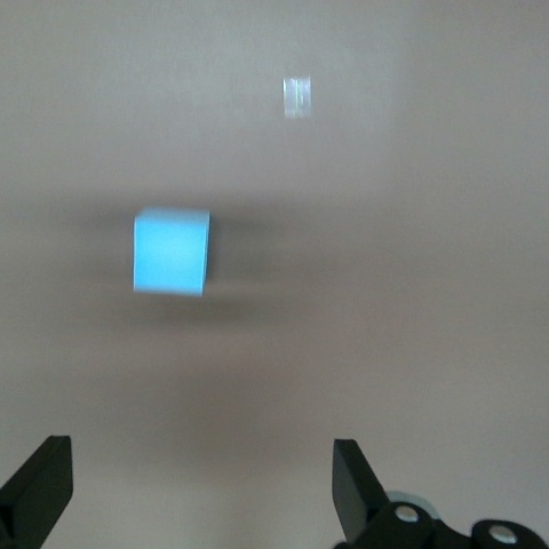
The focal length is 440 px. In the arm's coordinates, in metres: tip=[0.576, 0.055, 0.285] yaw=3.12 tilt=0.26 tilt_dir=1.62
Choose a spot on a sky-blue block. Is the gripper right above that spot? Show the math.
Sky-blue block: pixel (172, 237)
Spot straight below the gripper: (215, 242)
Gap right in the image ~ -0.034 m
Gap up in the image ~ 0.022 m
Image right, in the arm's axes = (cos(yaw), sin(yaw)) = (cos(3.12), sin(3.12)) = (-1.000, 0.022)
Image up, in the arm's axes = (-sin(yaw), cos(yaw)) = (-0.022, -1.000)
Move = gap right * image right + gap up * image up = -0.034 * (-1.000, 0.022) + 0.022 * (-0.022, -1.000) = (0.034, -0.023) m
Goal = tip + move = (0.576, 0.055) + (0.034, -0.023) = (0.610, 0.032) m
Distance to move = sqrt(0.034**2 + (-0.023)**2) = 0.041 m
Lined up (within 0.02 m)? 0.041 >= 0.02, so no
